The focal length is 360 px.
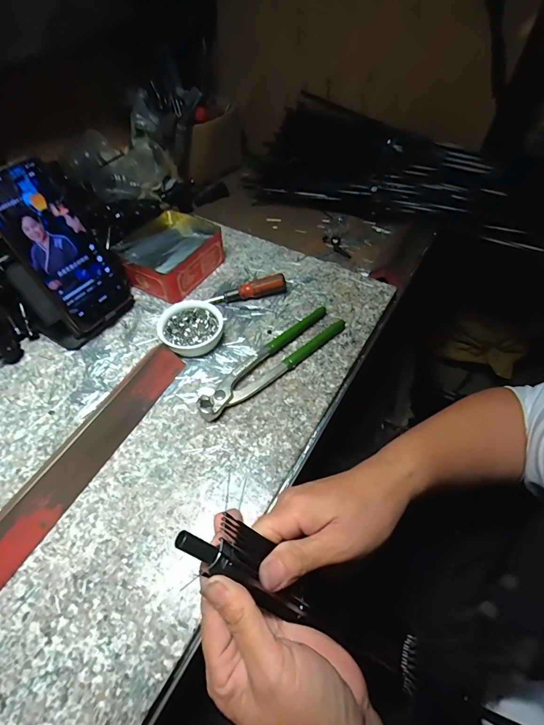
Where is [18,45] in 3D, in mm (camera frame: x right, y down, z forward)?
(-380, -475, 533)

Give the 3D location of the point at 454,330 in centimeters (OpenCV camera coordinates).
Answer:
(58.5, -10.3, 114.0)

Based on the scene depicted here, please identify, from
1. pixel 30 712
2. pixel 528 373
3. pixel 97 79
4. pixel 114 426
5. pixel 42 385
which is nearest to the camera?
pixel 30 712

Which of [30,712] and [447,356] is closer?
[30,712]

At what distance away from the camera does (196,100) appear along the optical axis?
1.977ft

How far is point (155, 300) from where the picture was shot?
470 millimetres

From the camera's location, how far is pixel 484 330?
3.643 ft

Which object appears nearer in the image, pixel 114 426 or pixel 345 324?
pixel 114 426

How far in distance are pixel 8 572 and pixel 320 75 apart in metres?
0.828

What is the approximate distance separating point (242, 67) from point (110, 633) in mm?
928

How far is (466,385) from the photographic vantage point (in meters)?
1.259

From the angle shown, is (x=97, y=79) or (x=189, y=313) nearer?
(x=189, y=313)

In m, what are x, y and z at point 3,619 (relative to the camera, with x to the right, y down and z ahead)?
(-0.196, 0.188, 0.260)

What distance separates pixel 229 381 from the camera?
14.61 inches

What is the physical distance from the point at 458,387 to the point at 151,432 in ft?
3.923

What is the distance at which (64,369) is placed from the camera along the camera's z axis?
1.315 feet

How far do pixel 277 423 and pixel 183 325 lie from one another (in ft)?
0.543

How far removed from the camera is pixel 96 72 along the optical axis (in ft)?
1.898

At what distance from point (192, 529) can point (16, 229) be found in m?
0.329

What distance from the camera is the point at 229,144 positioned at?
0.705 meters

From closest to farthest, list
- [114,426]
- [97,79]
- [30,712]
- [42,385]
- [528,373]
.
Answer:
1. [30,712]
2. [114,426]
3. [42,385]
4. [97,79]
5. [528,373]

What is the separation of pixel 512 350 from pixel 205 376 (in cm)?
111.7

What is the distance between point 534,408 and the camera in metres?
0.324
